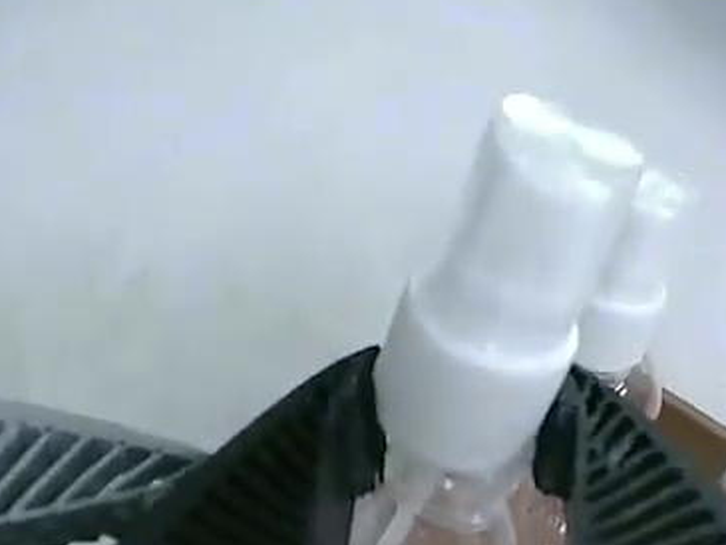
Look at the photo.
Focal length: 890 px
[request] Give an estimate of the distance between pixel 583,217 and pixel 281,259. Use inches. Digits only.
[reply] 9.5
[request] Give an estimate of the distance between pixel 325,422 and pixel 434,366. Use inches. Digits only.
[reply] 0.6
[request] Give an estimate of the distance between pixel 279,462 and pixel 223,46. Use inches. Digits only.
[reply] 12.9
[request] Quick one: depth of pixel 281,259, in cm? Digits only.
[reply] 34.0
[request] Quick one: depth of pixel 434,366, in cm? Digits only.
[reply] 11.9
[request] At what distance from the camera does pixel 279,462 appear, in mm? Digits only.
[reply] 107
